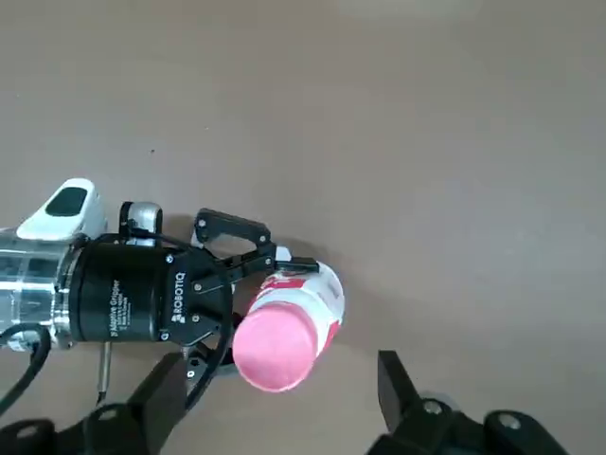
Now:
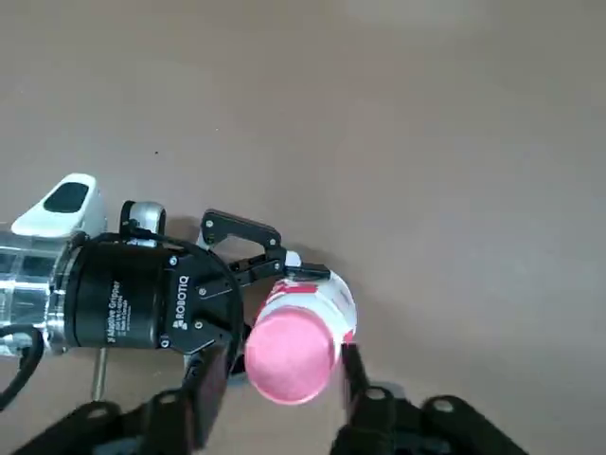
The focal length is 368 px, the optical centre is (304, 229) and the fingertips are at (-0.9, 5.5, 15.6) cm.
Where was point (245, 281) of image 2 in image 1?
[237, 276]
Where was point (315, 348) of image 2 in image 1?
[300, 339]
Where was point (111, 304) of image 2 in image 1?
[112, 301]
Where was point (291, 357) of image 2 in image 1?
[277, 348]
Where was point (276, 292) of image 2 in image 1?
[265, 288]
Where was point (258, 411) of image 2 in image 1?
[246, 398]
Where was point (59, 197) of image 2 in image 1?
[59, 202]
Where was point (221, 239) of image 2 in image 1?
[215, 236]
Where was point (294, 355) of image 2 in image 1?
[279, 347]
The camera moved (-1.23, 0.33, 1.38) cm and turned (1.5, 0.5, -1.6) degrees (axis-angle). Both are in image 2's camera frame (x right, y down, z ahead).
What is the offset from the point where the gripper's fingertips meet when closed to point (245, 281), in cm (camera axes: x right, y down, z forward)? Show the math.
Same point in image 1: (237, 276)
Lens distortion: small
With the camera's turn undone = (237, 276) rotated by (-1.5, -0.5, 1.6) degrees = (232, 284)
Shift in x = 232 - 245 = -13 px
Pixels from centre = 232 - 304 = -72 px
Depth = (focal length * move right - pixels from centre * move ahead) / shift = (368 * (-1.23) - (-72) * 1.38) / (-13) = (-452.64 - (-99.36)) / (-13) = -353.28 / (-13) = 27.2 cm
Right of the camera = (x - centre x) * depth / focal length = (245 - 304) * 27.2 / 368 = -4.4 cm
Down from the camera = (y - centre y) * depth / focal length = (281 - 229) * 27.2 / 368 = 3.8 cm
Offset = (right, down, depth) - fingertips = (-4.4, 3.8, 27.2) - (-0.9, 5.5, 15.6) = (-3.5, -1.7, 11.6) cm
Would closing now pinch that exact spot? no
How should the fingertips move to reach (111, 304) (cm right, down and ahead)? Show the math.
Same point in image 1: (112, 301)
Lens distortion: small
With the camera's turn undone = (112, 301) rotated by (-1.5, -0.5, 1.6) degrees = (105, 306)
Shift in x = 105 - 111 = -6 px, too small to triangulate
Depth by eye ~ 22.2 cm
Right of the camera ~ -11.8 cm
Down from the camera ~ 4.6 cm
Offset = (right, down, depth) - fingertips = (-11.8, 4.6, 22.2) - (-0.9, 5.5, 15.6) = (-10.9, -0.9, 6.6) cm
Would closing now pinch that exact spot? no
